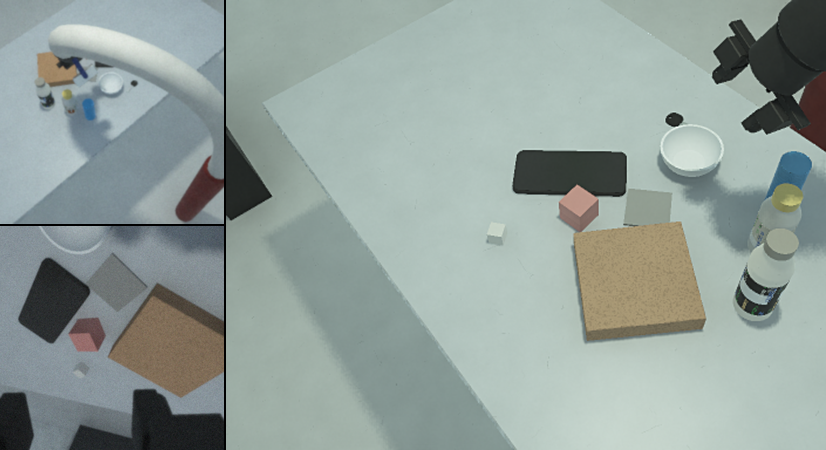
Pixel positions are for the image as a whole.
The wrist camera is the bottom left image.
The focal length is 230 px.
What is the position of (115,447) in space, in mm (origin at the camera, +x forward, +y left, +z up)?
(1970, -28, -964)

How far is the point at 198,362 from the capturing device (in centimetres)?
29.6

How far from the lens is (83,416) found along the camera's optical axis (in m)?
2.04

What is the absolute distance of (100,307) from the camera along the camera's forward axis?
321mm

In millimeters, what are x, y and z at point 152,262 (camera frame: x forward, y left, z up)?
(256, -45, 83)

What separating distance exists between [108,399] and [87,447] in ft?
5.75

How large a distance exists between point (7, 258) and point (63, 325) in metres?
0.12

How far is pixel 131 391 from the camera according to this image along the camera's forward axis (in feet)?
1.44

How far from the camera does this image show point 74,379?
47.6 centimetres

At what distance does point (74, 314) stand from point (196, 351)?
176mm

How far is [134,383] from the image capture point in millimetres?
418

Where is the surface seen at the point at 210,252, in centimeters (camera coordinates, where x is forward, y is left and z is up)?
(23.2, -9.7, 8.4)

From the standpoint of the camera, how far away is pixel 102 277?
28.4 cm

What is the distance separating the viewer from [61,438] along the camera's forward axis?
2.33 metres

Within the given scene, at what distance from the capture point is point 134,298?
0.954 feet
